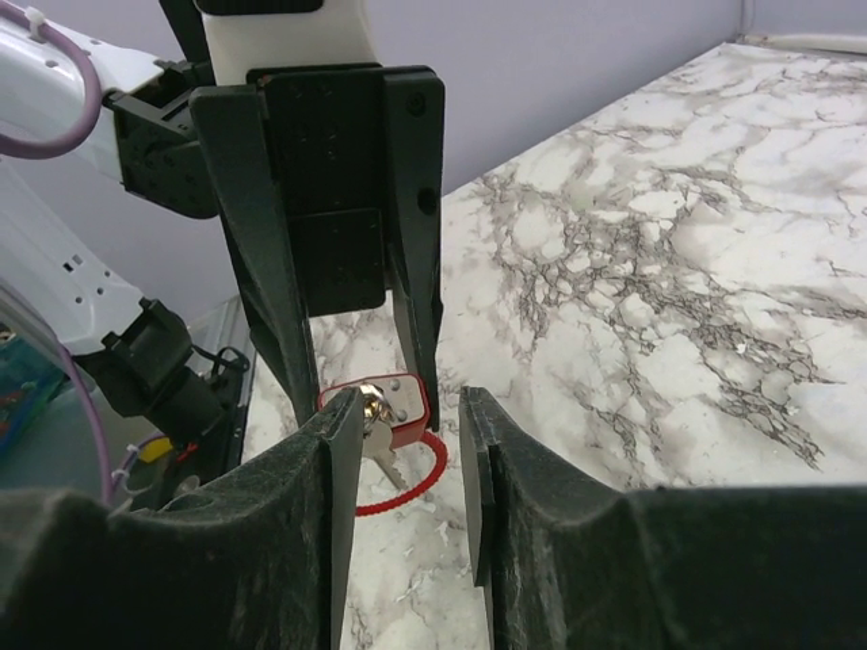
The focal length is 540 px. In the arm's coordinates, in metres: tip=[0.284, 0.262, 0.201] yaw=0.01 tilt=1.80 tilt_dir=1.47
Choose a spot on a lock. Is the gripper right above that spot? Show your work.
Lock: pixel (411, 397)
Where the gripper would land: below the image
Offset right in the image ≈ -0.007 m
Offset up in the image ≈ 0.014 m
Image right, in the arm's axes = (cos(yaw), sin(yaw)) = (cos(0.01), sin(0.01)) = (1.000, 0.010)
Image up, in the arm's axes = (-sin(yaw), cos(yaw)) = (-0.010, 1.000)
Move = offset right × image right + offset up × image up = -0.007 × (1.000, 0.010) + 0.014 × (-0.010, 1.000) = (-0.007, 0.014) m
New position = tip + move = (0.284, 0.262) + (-0.007, 0.014) = (0.277, 0.276) m
Length of the move = √((-0.007)² + 0.014²) = 0.016 m
Lined up (within 0.02 m)? 0.016 < 0.02, so yes
